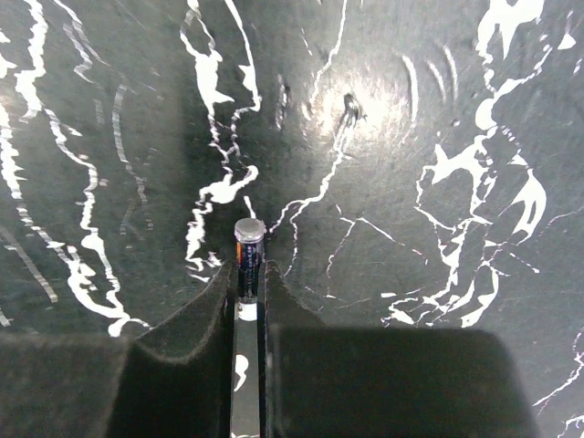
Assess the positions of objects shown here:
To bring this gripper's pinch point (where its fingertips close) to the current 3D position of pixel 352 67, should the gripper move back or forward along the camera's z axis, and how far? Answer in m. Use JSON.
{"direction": "back", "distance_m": 0.025}

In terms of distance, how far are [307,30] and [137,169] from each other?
0.237ft

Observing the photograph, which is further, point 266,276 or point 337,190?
point 337,190

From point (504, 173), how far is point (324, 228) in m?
0.07

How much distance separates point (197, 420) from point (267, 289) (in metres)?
0.05

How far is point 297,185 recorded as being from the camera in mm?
144

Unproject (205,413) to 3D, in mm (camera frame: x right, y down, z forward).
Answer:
(-14, 31, 61)

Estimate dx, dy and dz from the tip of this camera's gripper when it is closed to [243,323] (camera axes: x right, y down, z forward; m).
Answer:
(-0.007, 0.029, 0.032)

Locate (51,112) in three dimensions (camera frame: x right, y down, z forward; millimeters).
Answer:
(-77, -34, 123)

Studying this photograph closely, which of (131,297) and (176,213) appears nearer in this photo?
(176,213)

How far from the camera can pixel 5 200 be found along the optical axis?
0.14 meters

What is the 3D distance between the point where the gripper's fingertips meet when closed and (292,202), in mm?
30

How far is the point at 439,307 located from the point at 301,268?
6.8 centimetres

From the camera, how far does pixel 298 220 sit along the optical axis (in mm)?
152

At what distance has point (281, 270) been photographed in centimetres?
16.5

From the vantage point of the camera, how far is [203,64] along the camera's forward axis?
0.391 feet

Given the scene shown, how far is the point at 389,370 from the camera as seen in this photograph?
32 mm

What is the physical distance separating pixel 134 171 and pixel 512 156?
134 mm

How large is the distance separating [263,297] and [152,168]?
0.208ft

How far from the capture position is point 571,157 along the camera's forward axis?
0.479ft

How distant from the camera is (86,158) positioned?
13.2cm

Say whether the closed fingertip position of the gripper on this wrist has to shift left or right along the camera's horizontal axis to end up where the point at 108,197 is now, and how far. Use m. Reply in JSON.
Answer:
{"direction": "left", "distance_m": 0.051}

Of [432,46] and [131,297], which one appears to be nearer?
[432,46]

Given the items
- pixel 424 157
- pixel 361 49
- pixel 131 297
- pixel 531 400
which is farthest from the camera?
pixel 531 400

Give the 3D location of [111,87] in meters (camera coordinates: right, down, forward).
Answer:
(-0.056, -0.041, 0.120)

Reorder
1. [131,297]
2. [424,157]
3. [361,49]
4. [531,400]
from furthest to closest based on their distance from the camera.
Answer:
[531,400]
[131,297]
[424,157]
[361,49]

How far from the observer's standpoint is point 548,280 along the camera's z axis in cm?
17.9
